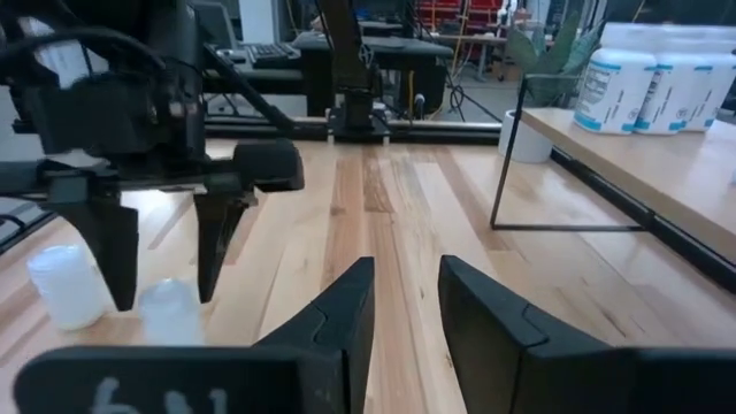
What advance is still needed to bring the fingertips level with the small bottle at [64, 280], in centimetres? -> The approach-axis offset between the TCP and the small bottle at [64, 280] is 13.9 centimetres.
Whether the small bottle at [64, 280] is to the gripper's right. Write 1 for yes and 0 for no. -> 0
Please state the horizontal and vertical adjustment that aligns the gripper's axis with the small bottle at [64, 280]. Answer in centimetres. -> In the gripper's frame, pointing the fingers straight at the small bottle at [64, 280] calls for a shift of 23.4 centimetres to the left and 8.5 centimetres down.
